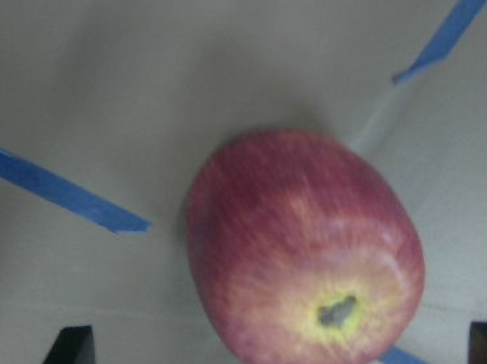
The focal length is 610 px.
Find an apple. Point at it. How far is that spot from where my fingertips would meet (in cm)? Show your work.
Where the fingertips would meet: pixel (277, 336), depth ~ 16.0 cm
Apple: pixel (307, 260), depth ~ 18.6 cm
Forward = object depth - fingertip depth = 18.6 - 16.0 = 2.6 cm
Right of the fingertips ~ 1.1 cm
Down from the fingertips ~ -1.4 cm
Straight-line distance = sqrt(forward**2 + right**2 + down**2) = sqrt(2.6**2 + 1.1**2 + (-1.4)**2) = 3.2 cm
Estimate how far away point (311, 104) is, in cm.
22.9
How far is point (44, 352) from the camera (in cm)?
23.8
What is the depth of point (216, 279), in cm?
19.8
